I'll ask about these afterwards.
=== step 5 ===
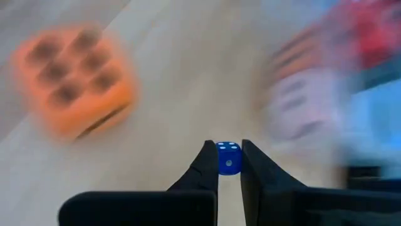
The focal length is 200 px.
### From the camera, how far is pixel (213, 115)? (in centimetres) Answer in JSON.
{"result_cm": 30.0}

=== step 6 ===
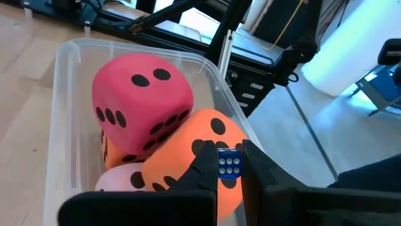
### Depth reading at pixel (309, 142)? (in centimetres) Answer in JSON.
{"result_cm": 190.7}

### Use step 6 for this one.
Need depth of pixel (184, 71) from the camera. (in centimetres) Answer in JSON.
{"result_cm": 30.5}

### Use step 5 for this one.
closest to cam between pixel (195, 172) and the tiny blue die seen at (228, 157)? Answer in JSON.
{"result": "pixel (195, 172)"}

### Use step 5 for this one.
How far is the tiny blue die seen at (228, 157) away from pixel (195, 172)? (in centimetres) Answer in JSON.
{"result_cm": 2.6}

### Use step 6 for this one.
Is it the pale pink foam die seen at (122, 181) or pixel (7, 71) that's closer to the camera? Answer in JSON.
{"result": "pale pink foam die seen at (122, 181)"}

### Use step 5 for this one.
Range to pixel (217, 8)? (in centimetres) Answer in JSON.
{"result_cm": 35.8}

